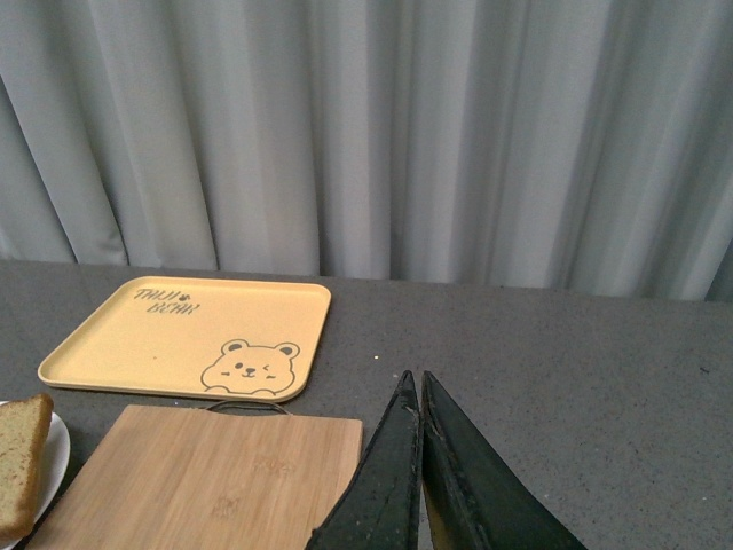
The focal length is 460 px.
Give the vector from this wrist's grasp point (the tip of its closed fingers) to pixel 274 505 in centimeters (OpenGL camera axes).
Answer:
(-8.2, -15.7, -26.1)

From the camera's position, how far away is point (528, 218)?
648 millimetres

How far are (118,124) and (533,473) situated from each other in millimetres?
645

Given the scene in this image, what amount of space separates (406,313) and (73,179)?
1.658ft

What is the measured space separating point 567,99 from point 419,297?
12.47 inches

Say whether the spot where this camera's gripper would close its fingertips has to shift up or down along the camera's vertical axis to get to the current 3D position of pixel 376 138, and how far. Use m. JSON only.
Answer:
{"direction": "up", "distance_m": 0.209}

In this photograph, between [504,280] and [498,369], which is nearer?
[498,369]

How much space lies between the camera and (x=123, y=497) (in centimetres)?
36.8

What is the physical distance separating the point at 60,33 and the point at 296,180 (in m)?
0.338

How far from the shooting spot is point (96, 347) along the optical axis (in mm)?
552

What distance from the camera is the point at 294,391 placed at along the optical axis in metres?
0.475

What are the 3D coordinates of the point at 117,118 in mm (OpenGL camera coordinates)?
(-332, 216, -602)

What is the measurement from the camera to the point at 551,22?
529 millimetres

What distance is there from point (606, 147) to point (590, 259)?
0.168 meters

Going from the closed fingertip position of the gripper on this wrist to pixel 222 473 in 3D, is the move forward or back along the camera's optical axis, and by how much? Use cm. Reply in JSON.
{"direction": "forward", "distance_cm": 28.7}

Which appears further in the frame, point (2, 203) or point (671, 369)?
point (2, 203)

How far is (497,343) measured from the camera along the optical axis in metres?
0.563

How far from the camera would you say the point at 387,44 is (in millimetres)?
547

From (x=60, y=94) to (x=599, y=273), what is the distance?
2.604 ft

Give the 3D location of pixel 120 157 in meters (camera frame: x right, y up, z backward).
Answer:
(-0.345, 0.173, -0.635)

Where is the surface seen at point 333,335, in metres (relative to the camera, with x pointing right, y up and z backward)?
(-0.042, -0.069, -0.578)

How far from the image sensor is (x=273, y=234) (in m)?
0.666

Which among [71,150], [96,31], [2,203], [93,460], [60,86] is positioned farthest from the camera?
[2,203]

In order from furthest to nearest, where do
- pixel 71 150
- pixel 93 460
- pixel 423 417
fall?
pixel 71 150
pixel 93 460
pixel 423 417

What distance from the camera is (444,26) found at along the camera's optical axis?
21.20 inches

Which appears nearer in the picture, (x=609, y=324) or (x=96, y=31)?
(x=96, y=31)

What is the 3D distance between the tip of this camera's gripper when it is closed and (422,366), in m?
0.436
